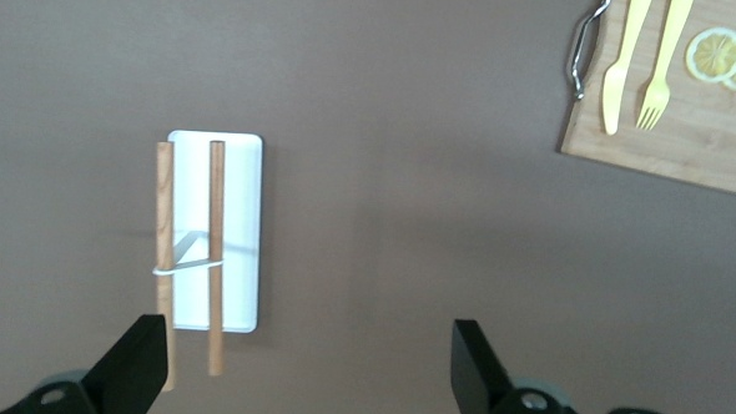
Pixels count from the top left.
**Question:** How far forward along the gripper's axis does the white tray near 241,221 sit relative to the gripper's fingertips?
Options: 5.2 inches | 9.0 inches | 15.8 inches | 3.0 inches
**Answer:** 15.8 inches

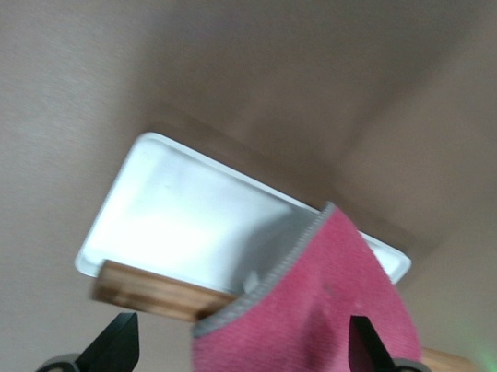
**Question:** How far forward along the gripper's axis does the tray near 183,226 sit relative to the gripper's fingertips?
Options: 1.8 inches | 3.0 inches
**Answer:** 3.0 inches

